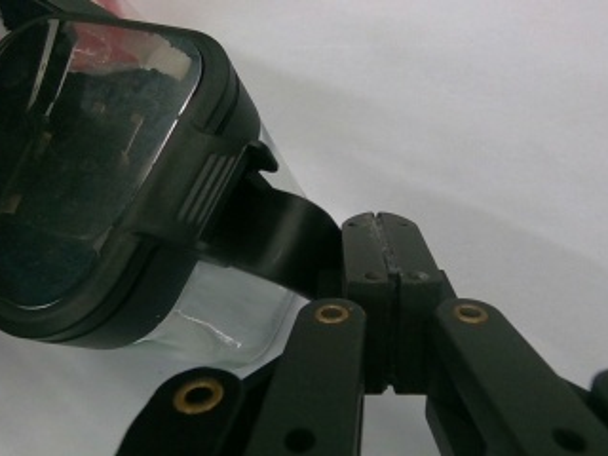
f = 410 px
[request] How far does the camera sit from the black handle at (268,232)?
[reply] ~9.0 centimeters
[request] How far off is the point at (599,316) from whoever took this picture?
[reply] ~12.3 centimeters
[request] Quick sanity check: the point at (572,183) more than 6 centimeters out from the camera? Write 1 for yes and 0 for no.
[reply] 1
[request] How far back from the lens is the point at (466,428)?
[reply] ~6.0 centimeters
